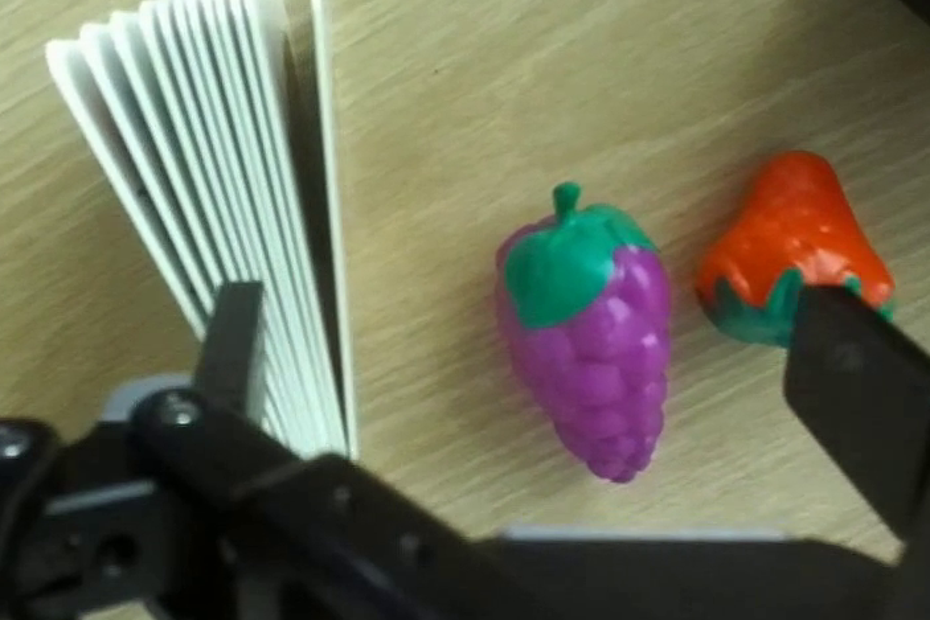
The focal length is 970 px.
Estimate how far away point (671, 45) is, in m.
0.26
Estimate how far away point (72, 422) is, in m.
0.28
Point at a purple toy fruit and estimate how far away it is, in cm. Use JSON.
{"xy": [585, 340], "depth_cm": 22.8}
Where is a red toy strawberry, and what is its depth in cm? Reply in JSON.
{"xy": [789, 243], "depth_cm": 23.5}
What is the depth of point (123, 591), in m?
0.12
